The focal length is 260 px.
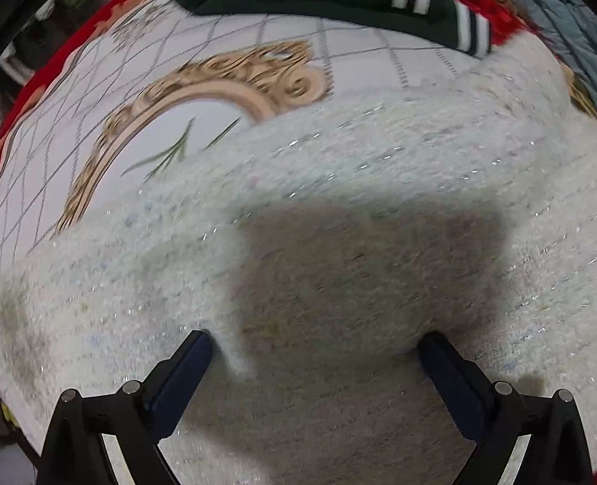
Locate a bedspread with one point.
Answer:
(227, 55)

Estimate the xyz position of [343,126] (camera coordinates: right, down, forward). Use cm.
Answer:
(2.2, -6.0, 12.2)

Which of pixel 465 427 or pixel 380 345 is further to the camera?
pixel 380 345

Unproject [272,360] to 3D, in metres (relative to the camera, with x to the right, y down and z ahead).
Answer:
(-0.012, 0.051, 0.104)

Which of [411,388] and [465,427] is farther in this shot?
[411,388]

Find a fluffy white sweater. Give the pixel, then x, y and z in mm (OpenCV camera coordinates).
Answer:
[353, 232], at (24, -4, 109)

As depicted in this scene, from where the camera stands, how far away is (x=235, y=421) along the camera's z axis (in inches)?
3.90

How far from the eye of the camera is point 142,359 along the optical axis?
113 millimetres

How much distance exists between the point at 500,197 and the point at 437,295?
0.061 m

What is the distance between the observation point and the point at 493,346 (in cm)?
8.6

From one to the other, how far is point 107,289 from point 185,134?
0.113m

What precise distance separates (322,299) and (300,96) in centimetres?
12.6

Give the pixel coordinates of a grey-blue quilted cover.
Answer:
[583,34]

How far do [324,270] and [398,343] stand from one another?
4.5 cm

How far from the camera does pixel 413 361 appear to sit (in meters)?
0.094

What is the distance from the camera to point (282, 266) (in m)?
0.111

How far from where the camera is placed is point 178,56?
0.183 meters

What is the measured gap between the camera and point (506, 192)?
0.099 meters

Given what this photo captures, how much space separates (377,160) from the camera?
0.369 ft

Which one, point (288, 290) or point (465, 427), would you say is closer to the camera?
point (465, 427)
